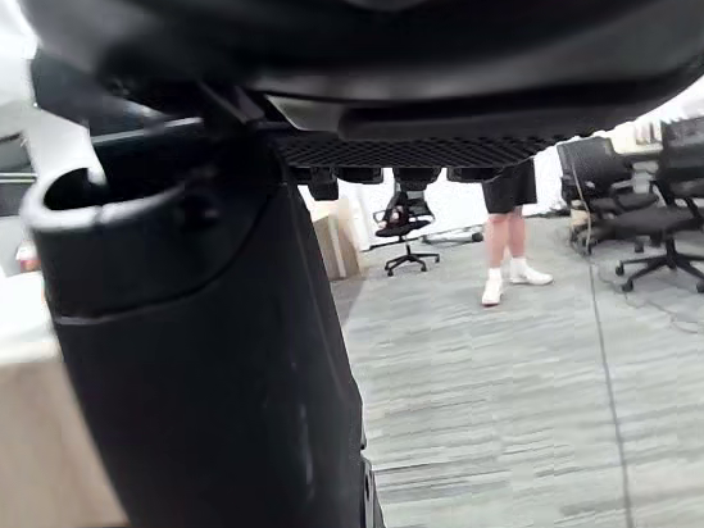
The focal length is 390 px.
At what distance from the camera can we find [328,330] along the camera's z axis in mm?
80

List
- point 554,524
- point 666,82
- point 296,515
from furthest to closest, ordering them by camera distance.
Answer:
point 554,524 > point 296,515 > point 666,82

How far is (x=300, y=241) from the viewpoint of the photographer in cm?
6.9

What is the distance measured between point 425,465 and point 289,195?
131.2 cm

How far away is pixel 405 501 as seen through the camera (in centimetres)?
108.4

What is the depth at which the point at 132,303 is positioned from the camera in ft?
0.178

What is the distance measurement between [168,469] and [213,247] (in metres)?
0.036

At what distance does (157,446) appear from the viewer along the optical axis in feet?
0.197

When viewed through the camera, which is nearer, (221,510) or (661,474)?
(221,510)

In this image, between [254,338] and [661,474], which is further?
[661,474]

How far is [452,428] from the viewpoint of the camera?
132.0 cm

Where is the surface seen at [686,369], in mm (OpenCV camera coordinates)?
(1150, 364, 1310)

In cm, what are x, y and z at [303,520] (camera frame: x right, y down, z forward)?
(-0.9, 4.7, 7.1)

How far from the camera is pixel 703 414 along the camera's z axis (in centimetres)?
111.0

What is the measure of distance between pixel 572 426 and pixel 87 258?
1.448m

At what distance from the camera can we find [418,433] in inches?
52.66

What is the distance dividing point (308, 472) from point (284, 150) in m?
0.057

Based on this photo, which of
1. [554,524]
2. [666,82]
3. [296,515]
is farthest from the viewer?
[554,524]

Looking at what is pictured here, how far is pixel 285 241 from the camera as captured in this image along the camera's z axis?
6.5cm

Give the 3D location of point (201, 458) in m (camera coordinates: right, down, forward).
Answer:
(-0.023, 0.031, 0.061)

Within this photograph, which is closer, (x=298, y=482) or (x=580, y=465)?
(x=298, y=482)
